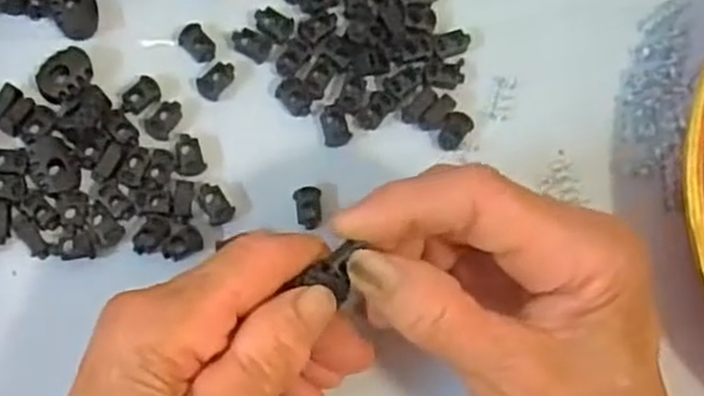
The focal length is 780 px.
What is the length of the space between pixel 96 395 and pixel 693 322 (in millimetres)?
225

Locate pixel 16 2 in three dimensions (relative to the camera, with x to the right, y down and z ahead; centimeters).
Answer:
(-12.4, -7.3, 28.0)

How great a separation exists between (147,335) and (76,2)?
0.484ft

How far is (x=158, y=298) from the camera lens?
0.690 ft

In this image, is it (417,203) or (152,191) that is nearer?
(417,203)

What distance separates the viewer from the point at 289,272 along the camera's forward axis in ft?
0.77

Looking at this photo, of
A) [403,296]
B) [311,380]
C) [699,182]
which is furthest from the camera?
[699,182]

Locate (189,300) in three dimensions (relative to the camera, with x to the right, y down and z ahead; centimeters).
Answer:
(-4.5, 2.8, 20.9)

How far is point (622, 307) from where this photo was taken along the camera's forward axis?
23.7 centimetres

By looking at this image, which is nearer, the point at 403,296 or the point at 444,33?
the point at 403,296

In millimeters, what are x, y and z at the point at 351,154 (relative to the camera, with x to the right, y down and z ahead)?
(-1, -16, 300)

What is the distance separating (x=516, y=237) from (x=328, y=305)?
0.06 m

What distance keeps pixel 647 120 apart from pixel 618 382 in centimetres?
13.4

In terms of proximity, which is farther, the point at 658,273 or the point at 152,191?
the point at 658,273

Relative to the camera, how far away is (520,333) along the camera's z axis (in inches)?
9.00

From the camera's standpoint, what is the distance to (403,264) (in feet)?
0.76

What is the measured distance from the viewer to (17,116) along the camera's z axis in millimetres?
270

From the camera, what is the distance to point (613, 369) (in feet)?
0.75

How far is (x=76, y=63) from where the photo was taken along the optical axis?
281 millimetres

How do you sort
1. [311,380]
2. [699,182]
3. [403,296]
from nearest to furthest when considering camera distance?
[403,296]
[311,380]
[699,182]

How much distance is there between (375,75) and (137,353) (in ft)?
0.51

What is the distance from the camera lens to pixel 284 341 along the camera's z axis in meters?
0.22

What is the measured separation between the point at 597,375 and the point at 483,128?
0.12 metres
